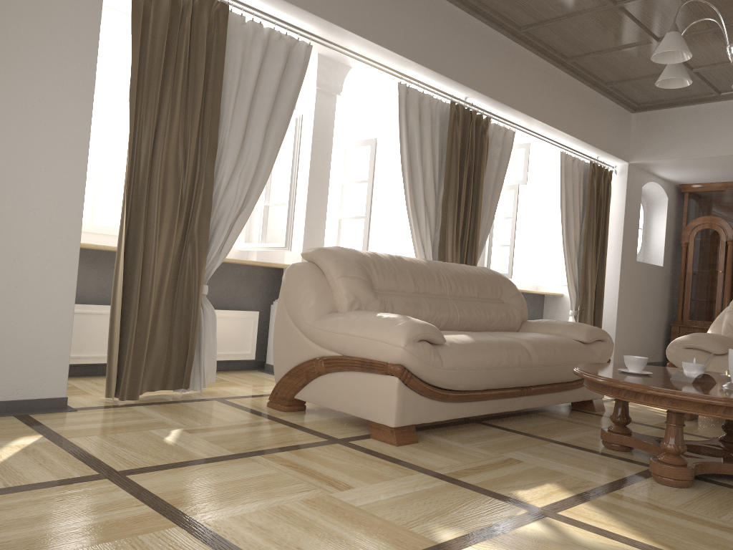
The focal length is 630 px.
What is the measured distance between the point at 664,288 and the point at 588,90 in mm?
2996

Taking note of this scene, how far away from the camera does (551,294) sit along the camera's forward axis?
7.29m

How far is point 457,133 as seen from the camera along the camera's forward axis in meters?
5.01

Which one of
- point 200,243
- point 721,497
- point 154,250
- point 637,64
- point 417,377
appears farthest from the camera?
point 637,64

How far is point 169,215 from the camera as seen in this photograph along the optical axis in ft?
11.0

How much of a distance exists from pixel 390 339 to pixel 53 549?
1598 millimetres

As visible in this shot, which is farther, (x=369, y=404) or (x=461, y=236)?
(x=461, y=236)

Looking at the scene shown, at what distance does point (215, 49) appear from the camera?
11.5 feet

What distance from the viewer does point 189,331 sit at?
3.50m

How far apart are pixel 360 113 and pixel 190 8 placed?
6.40 ft

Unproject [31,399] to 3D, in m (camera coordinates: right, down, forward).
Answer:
(-1.49, 0.55, 2.83)

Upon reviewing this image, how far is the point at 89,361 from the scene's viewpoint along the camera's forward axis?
3.78 meters

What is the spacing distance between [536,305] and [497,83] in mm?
3158

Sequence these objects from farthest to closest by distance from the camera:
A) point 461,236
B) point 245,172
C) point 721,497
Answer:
point 461,236 → point 245,172 → point 721,497

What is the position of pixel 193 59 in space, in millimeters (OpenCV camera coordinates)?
(-932, -1159, 3421)

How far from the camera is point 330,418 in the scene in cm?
323

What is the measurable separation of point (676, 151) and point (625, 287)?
1.55 meters

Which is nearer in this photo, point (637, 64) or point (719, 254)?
point (637, 64)

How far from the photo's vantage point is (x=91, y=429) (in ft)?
8.64

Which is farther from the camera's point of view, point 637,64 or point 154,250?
point 637,64

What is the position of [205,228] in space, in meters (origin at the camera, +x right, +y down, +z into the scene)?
(-0.89, -0.26, 3.52)

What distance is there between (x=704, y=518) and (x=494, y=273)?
2480mm

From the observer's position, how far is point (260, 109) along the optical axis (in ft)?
12.5
